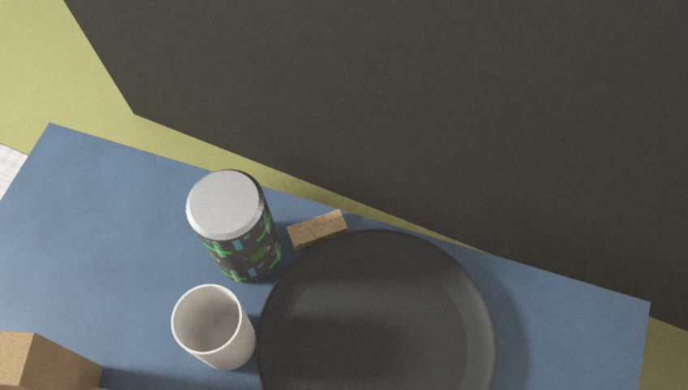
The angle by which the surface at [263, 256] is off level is 90°.
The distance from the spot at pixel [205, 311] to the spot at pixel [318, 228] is 13.5 centimetres.
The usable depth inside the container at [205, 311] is 8.4 centimetres.
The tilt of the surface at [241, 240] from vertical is 0°.
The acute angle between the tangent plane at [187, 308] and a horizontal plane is 89°.
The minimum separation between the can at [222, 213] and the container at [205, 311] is 2.8 centimetres.
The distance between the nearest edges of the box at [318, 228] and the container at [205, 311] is 8.1 centimetres.
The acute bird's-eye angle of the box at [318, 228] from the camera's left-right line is 20°.
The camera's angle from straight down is 26°.
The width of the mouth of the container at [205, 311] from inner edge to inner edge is 5.5 centimetres.
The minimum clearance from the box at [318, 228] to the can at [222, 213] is 1.0 centimetres.
